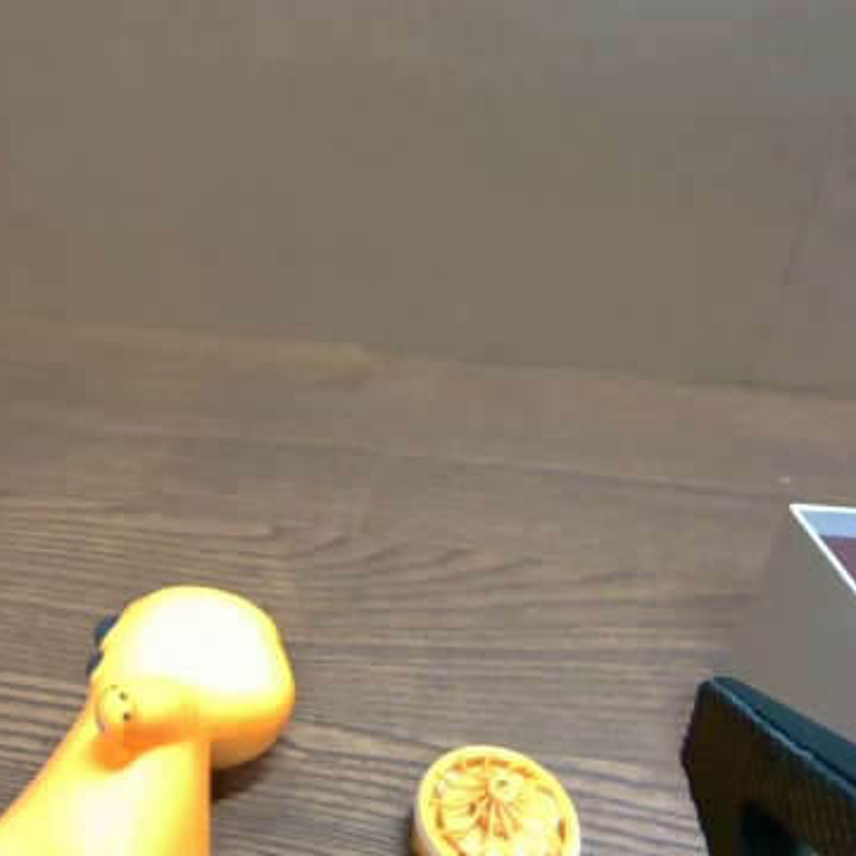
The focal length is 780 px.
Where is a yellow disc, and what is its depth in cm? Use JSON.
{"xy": [491, 800], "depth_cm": 24.8}
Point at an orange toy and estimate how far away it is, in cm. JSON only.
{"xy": [189, 700], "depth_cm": 23.1}
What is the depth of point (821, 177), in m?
0.51
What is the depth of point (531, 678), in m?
0.32
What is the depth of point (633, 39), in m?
0.48
